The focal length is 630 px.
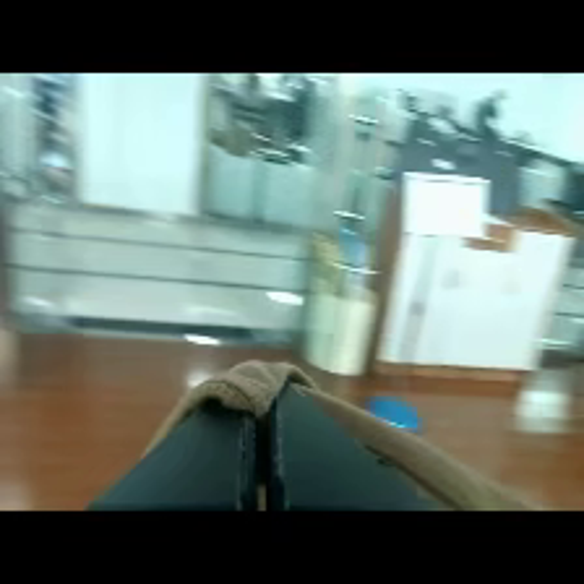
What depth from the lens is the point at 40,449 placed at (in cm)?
110.3

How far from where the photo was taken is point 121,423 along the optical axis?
47.99 inches

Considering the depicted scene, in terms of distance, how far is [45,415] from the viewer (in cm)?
120.4

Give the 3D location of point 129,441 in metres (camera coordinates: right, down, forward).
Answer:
(-0.267, 0.261, 1.166)

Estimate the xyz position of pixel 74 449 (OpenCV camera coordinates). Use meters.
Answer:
(-0.354, 0.264, 1.119)

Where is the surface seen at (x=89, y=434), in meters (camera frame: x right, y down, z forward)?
(-0.340, 0.247, 1.169)

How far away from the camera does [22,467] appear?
3.453ft

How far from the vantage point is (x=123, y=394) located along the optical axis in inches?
52.00

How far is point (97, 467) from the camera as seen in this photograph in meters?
1.084

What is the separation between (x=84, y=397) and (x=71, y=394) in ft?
0.096

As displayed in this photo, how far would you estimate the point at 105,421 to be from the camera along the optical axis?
1.218m

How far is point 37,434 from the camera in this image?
114.4 cm

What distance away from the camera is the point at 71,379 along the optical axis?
134.7 cm
